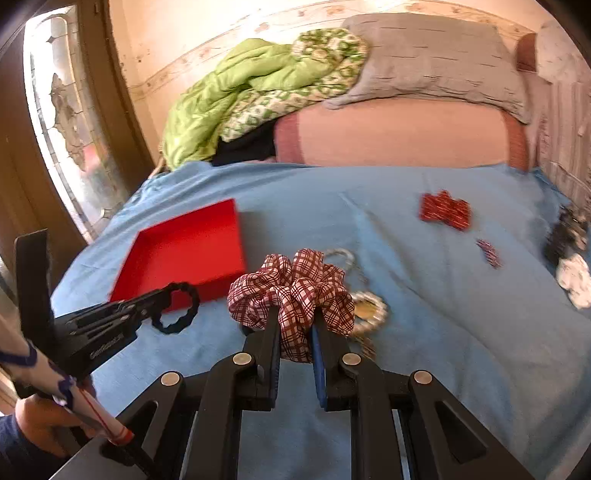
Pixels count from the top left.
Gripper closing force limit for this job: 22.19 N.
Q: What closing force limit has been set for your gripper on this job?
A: The gripper closing force limit is 22.19 N.
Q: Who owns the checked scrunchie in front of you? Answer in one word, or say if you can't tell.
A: Unknown
Q: How far off is the point at (370, 373) from the checked scrunchie at (293, 287)? In cm, please. Use a full sentence.
A: The distance from the checked scrunchie at (293, 287) to the point at (370, 373) is 6.6 cm.
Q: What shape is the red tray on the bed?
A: Roughly rectangular, with raised edges
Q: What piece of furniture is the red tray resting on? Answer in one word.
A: Bed
